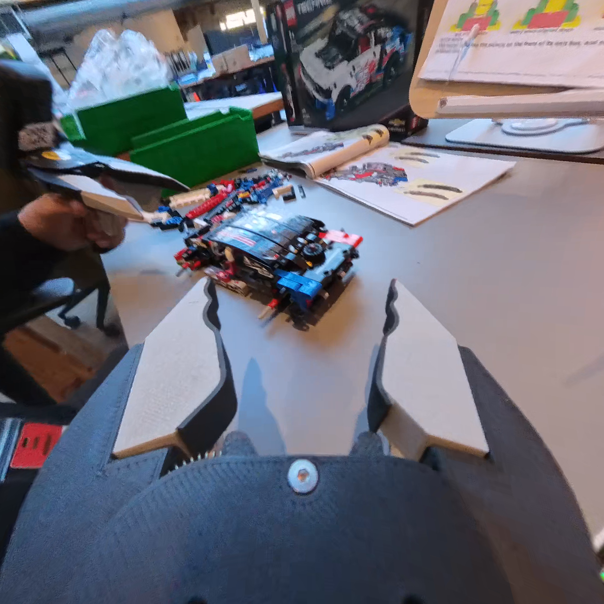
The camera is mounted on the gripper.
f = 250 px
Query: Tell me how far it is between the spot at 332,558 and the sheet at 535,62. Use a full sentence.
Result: The spot at 332,558 and the sheet at 535,62 sit about 53.6 centimetres from each other.
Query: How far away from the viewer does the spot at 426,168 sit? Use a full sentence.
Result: The distance between the camera and the spot at 426,168 comes out to 41.3 centimetres.
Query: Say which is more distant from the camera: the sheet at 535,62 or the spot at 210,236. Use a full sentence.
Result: Seen from the camera, of the sheet at 535,62 and the spot at 210,236 the further one is the sheet at 535,62.
